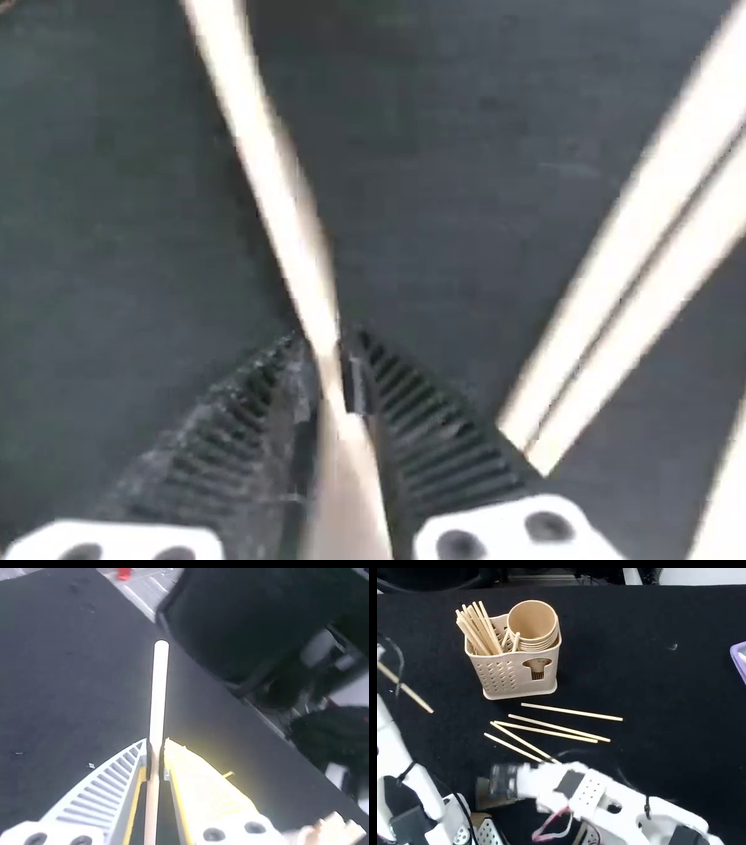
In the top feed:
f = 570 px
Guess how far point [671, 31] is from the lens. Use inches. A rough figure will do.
about 4 inches

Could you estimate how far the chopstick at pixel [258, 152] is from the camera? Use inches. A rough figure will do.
about 4 inches

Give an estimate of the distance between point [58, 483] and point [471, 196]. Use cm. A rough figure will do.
about 11 centimeters

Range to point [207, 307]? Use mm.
about 120 millimeters

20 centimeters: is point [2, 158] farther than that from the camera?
no

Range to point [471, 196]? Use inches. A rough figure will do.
about 5 inches

